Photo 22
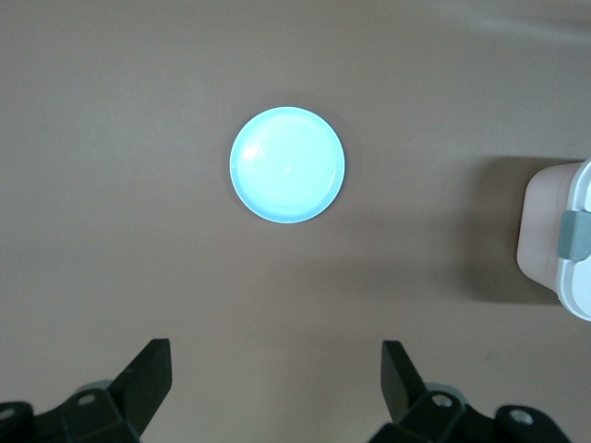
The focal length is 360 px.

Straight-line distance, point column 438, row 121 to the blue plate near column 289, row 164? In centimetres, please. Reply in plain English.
Looks like 26.0 centimeters.
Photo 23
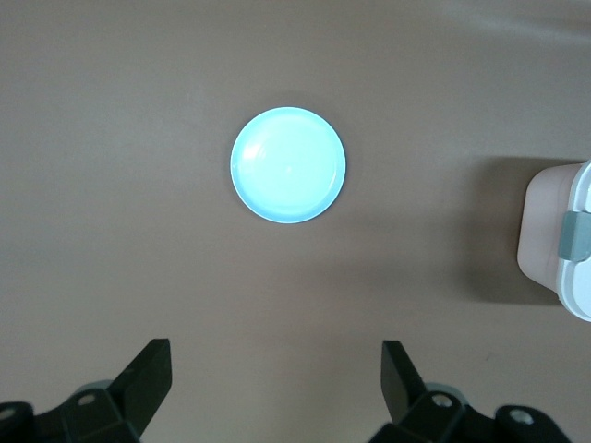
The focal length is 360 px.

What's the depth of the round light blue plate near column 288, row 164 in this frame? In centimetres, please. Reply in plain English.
That's 58.8 centimeters.
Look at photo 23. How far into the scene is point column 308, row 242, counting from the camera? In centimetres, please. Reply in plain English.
It's 61.4 centimeters away.
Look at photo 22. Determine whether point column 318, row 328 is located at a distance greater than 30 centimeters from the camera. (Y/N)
Y.
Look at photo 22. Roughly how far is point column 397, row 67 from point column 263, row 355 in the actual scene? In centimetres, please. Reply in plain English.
Close to 54.1 centimeters.
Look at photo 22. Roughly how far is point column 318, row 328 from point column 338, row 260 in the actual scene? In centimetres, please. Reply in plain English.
approx 12.7 centimeters
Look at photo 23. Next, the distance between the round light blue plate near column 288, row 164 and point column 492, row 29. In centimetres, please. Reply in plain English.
That's roughly 39.4 centimeters.
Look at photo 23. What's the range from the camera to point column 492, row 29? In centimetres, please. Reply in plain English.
It's roughly 57.2 centimeters from the lens.
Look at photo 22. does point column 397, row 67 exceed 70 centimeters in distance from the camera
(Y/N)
N.
